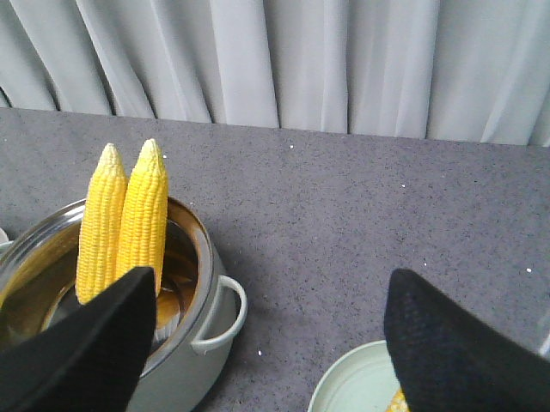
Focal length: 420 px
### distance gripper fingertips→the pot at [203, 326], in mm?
281 mm from the fingertips.

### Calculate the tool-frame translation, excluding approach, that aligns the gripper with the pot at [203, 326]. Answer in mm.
The alignment correction needed for the pot at [203, 326] in the gripper's own frame is 62 mm to the left and 176 mm down.

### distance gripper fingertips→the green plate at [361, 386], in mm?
363 mm from the fingertips.

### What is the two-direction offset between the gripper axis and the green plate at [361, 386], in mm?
Move 89 mm to the right and 267 mm down.

